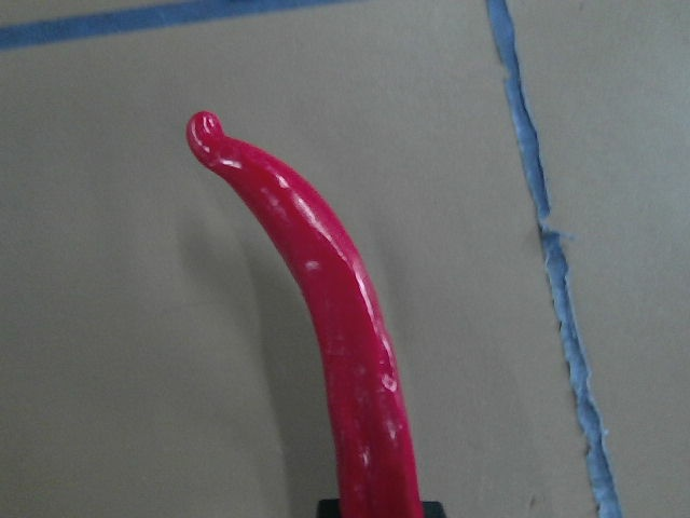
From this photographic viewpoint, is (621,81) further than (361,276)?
Yes

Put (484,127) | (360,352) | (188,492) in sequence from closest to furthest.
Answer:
(360,352)
(188,492)
(484,127)

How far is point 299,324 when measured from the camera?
0.184 meters

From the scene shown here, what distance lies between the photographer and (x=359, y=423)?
0.139 m

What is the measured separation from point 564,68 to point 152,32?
0.168 m

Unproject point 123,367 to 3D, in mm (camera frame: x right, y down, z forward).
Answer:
(-80, 38, 182)

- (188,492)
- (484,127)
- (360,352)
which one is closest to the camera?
(360,352)

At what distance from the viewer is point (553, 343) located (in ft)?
0.620

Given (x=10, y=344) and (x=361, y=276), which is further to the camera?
(x=10, y=344)

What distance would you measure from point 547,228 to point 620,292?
3.7cm

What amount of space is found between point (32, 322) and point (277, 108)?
0.398ft

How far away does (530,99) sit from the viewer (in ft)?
0.668

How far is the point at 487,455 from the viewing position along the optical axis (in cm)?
18.2

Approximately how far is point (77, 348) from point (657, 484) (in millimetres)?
218

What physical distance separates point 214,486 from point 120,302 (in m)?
0.074

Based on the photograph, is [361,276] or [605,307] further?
[605,307]

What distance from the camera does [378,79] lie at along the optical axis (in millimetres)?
203

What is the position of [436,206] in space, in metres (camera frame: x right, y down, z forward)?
(0.035, -0.022, 0.195)

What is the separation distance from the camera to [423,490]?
18.0cm

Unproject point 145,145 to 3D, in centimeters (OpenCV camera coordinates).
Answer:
(-7.8, -4.5, 19.4)

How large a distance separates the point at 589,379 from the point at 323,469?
10.4 cm

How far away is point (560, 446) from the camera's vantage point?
7.23 inches

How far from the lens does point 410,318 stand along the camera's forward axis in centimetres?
18.8
